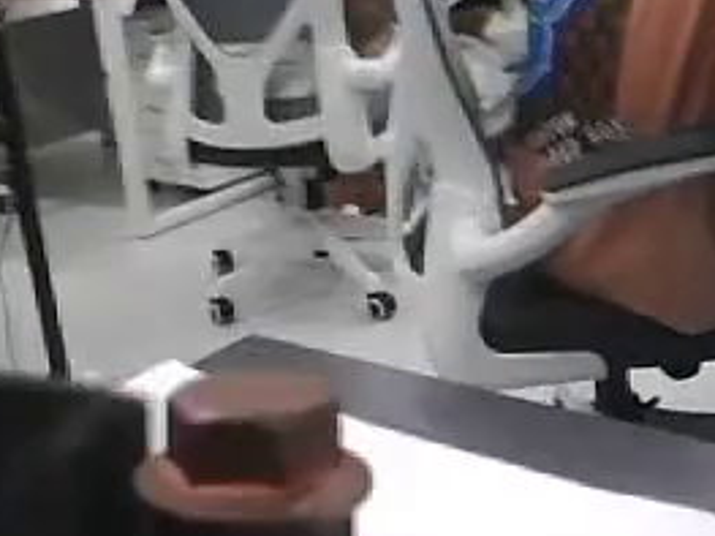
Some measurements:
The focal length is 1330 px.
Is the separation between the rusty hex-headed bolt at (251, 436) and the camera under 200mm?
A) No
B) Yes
B

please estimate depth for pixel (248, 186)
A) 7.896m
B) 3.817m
B

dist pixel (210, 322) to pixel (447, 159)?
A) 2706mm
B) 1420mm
B

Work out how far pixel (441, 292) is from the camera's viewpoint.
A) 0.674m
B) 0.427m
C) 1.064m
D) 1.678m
D

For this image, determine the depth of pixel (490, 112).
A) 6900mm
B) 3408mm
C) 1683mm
C

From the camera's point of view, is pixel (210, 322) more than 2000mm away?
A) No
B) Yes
B

